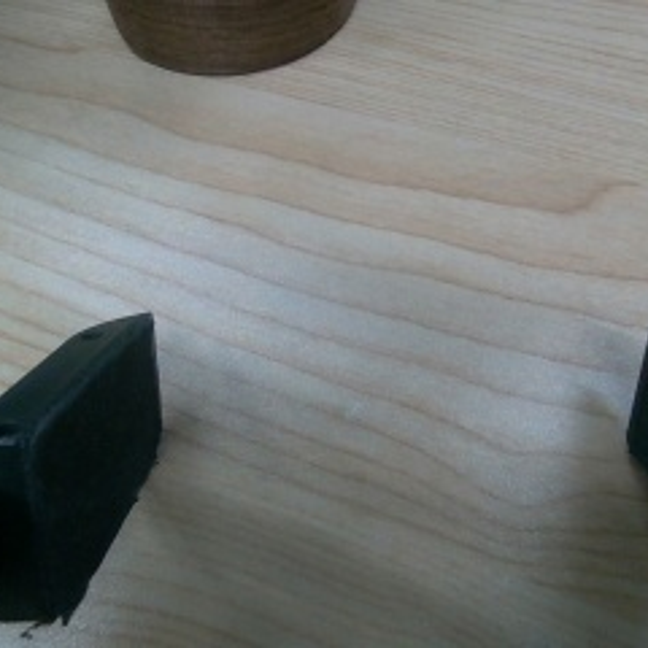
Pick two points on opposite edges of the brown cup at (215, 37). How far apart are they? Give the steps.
Real size ≈ 4.9 cm
Endpoints: (125, 37), (328, 37)
Apparent size = 328 − 125 = 203 px
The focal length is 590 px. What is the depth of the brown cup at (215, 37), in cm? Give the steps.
Depth = focal length × real size / apparent size = 590 × 4.9 / 203 = 14.2 cm
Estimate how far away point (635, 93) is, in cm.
13.9
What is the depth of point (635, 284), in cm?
11.5
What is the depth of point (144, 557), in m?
0.09
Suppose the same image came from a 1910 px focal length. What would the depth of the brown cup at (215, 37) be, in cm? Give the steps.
Depth = focal length × real size / apparent size = 1910 × 4.9 / 203 = 46.1 cm
